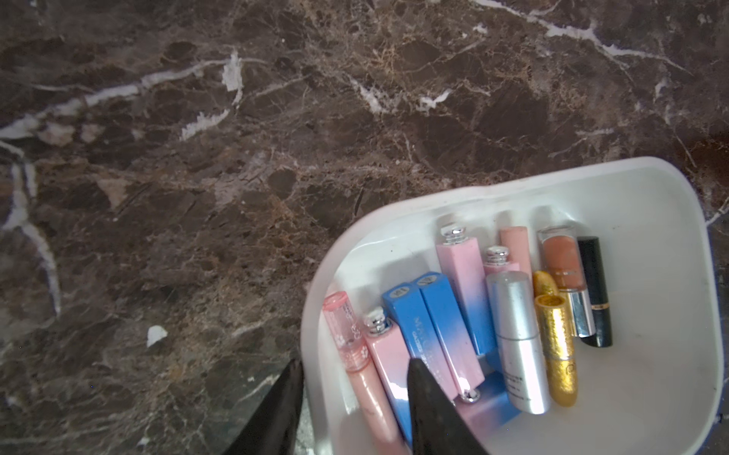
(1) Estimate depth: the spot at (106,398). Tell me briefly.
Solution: Around 13.0 centimetres.
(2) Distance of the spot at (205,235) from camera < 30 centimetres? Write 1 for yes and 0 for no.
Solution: 1
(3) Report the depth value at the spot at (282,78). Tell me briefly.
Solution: 15.6 centimetres.
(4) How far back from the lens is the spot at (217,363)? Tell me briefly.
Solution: Roughly 14.4 centimetres from the viewpoint.
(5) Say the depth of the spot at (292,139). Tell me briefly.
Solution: The depth is 15.7 centimetres.
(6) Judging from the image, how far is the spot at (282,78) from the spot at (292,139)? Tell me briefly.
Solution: About 3.5 centimetres, straight-line.
